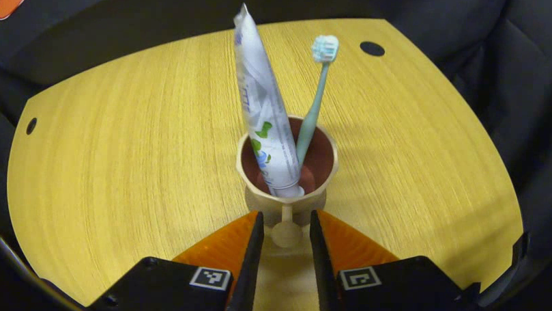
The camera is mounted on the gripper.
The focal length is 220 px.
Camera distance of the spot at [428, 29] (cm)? 29.3 centimeters.
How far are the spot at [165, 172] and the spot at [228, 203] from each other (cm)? 10.1 centimeters.
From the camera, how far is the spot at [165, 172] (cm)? 27.1 centimeters.
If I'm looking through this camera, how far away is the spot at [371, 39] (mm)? 354 millimeters.
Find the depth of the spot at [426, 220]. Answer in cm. 22.9 centimeters.
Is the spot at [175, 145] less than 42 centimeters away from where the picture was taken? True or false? True.
